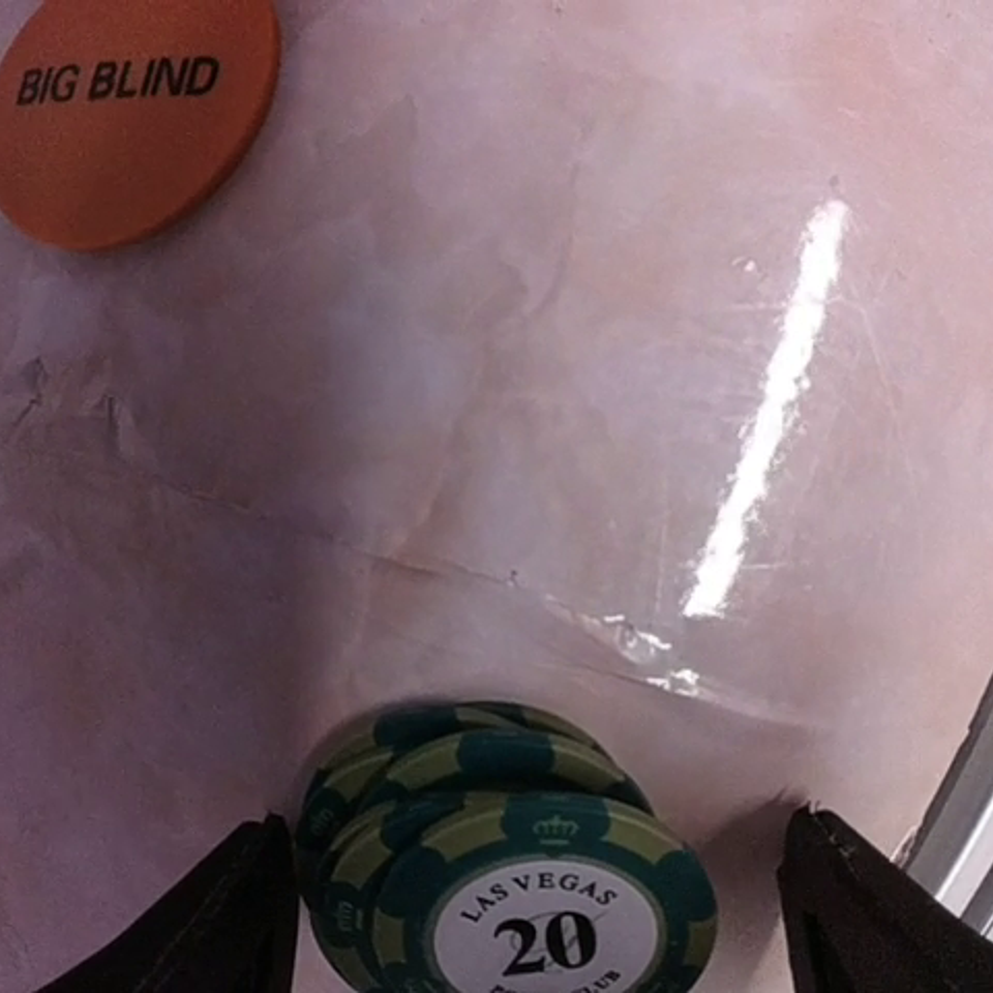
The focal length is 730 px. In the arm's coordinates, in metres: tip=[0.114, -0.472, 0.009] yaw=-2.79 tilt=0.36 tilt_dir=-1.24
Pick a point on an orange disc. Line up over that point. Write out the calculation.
Orange disc: at (127, 104)
Spot straight below the gripper: (536, 859)
Error right in the picture ~ -0.054 m
Error up in the picture ~ 0.106 m
Picture right, in the arm's axes = (cos(yaw), sin(yaw)) = (cos(-2.79), sin(-2.79)) = (-0.939, -0.344)
Picture up, in the arm's axes = (-sin(yaw), cos(yaw)) = (0.344, -0.939)
Move = error right * picture right + error up * picture up = -0.054 * (-0.939, -0.344) + 0.106 * (0.344, -0.939) = (0.087, -0.081) m
Goal = tip + move = (0.114, -0.472) + (0.087, -0.081) = (0.201, -0.553) m
Distance to move = sqrt(0.087**2 + (-0.081)**2) = 0.119 m
Lined up to begin with (within 0.02 m)? 0.119 >= 0.02, so no
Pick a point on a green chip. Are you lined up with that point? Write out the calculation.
Green chip: at (532, 890)
Spot straight below the gripper: (536, 859)
Error right in the picture ~ -0.001 m
Error up in the picture ~ 0.010 m, after correcting for the viewing angle (in raw pixels, the point is below the landing spot)
Picture right, in the arm's axes = (cos(yaw), sin(yaw)) = (cos(-2.79), sin(-2.79)) = (-0.939, -0.344)
Picture up, in the arm's axes = (-sin(yaw), cos(yaw)) = (0.344, -0.939)
Move = error right * picture right + error up * picture up = -0.001 * (-0.939, -0.344) + 0.010 * (0.344, -0.939) = (0.004, -0.009) m
Goal = tip + move = (0.114, -0.472) + (0.004, -0.009) = (0.118, -0.481) m
Distance to move = sqrt(0.004**2 + (-0.009)**2) = 0.010 m
Lined up (within 0.02 m)? 0.010 < 0.02, so yes
